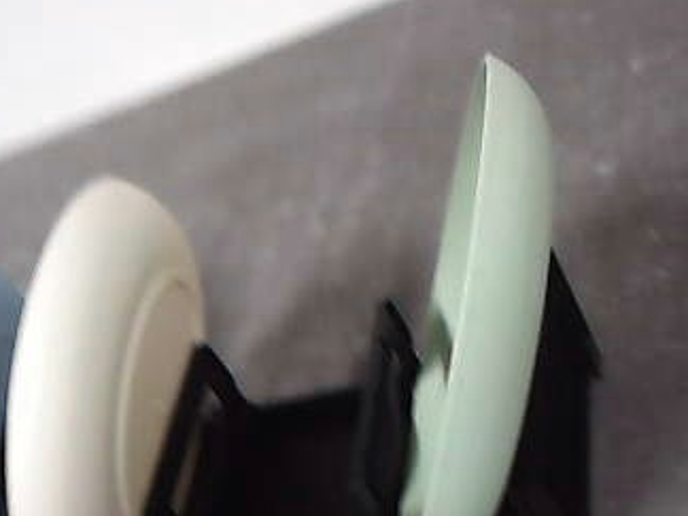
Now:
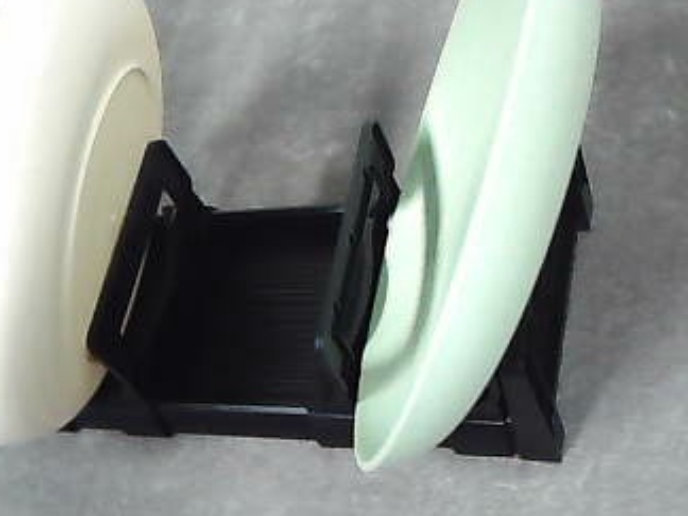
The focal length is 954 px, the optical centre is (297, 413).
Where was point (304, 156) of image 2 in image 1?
[334, 352]
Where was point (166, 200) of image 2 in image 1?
[213, 398]
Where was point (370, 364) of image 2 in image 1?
[405, 513]
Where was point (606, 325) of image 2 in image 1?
[628, 457]
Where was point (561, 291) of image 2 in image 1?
[581, 432]
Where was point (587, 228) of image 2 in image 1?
[597, 375]
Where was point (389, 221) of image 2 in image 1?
[413, 390]
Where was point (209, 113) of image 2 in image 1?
[250, 331]
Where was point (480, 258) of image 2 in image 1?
[468, 350]
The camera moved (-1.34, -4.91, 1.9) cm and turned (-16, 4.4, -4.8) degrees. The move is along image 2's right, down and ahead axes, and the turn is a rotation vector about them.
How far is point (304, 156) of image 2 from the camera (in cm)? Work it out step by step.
In image 1: (334, 352)
Lens distortion: small
Corrected for the turn = (334, 352) rotated by (16, -4.4, 4.8) degrees = (277, 73)
Shift in y = 73 − 156 = -83 px
Pixels from centre = 73 − 413 = -340 px
Depth = (focal length × move down − pixels from centre × move ahead) / shift = (954 × (-4.91) − (-340) × 1.9) / (-83) = (-4684.14 − (-646)) / (-83) = -4038.14 / (-83) = 48.7 cm
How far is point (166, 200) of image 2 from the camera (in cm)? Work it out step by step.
In image 1: (213, 398)
Lens distortion: small
Corrected for the turn = (213, 398) rotated by (16, -4.4, 4.8) degrees = (146, 111)
Shift in y = 111 − 200 = -89 px
Pixels from centre = 111 − 413 = -302 px
Depth = (focal length × move down − pixels from centre × move ahead) / shift = (954 × (-4.91) − (-302) × 1.9) / (-89) = (-4684.14 − (-573.8)) / (-89) = -4110.34 / (-89) = 46.2 cm
